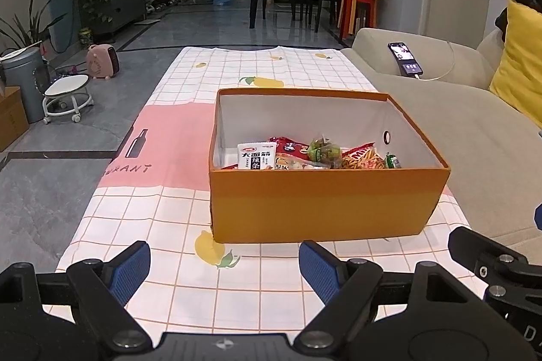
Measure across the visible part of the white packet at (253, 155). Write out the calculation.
Physical span: about 5.7 cm
Edges: (237, 155), (275, 155)
Span in pixels = 275 - 237 = 38 px
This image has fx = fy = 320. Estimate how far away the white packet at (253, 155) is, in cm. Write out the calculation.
Depth = focal length * physical span / span in pixels = 320 * 5.7 / 38 = 48.0 cm
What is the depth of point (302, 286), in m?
0.339
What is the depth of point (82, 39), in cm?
270.4
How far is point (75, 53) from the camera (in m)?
2.614
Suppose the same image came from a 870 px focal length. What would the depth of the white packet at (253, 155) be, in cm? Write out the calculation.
Depth = focal length * physical span / span in pixels = 870 * 5.7 / 38 = 130.5 cm
